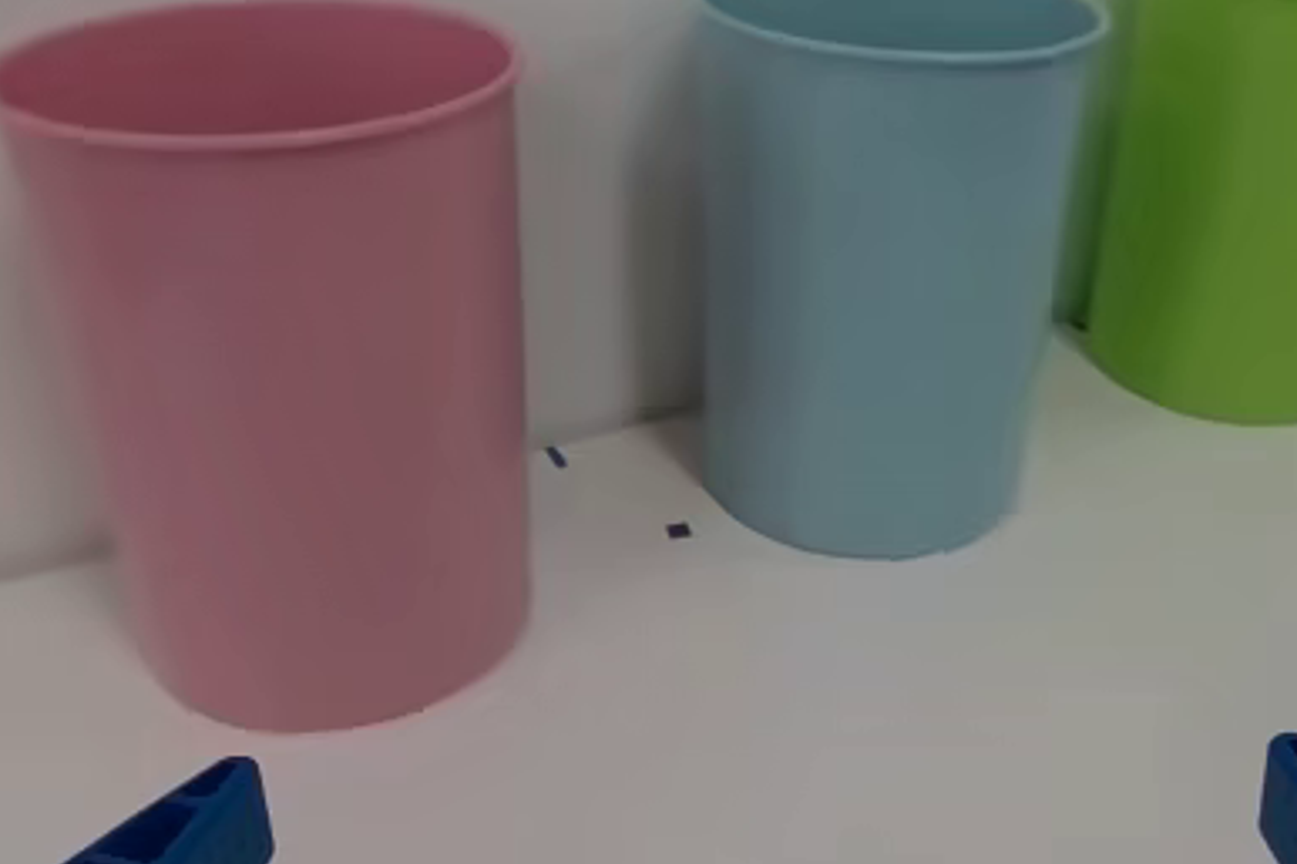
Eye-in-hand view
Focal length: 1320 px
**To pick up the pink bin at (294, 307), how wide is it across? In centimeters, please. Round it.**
14 cm

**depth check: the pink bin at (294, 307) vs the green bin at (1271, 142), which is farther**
the green bin

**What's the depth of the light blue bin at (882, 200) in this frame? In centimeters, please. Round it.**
49 cm

